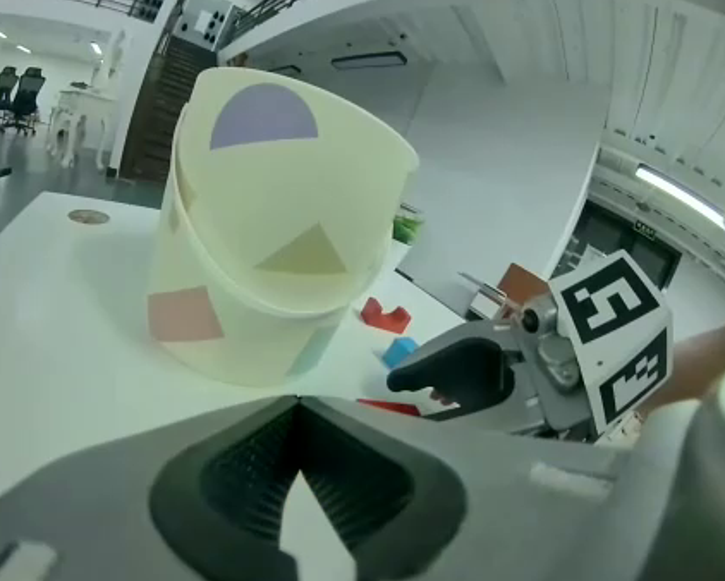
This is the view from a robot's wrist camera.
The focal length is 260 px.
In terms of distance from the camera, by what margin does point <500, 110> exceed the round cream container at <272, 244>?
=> Approximately 205.0 centimeters.
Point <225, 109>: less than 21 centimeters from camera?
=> yes
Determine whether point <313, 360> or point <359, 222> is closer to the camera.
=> Point <359, 222> is in front.
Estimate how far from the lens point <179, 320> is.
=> Roughly 13.6 centimeters from the viewpoint.
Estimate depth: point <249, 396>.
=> Approximately 16.2 centimeters.
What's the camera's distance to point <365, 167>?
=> Estimated at 12.0 centimeters.
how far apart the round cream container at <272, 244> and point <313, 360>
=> Around 10.4 centimeters, point to point.
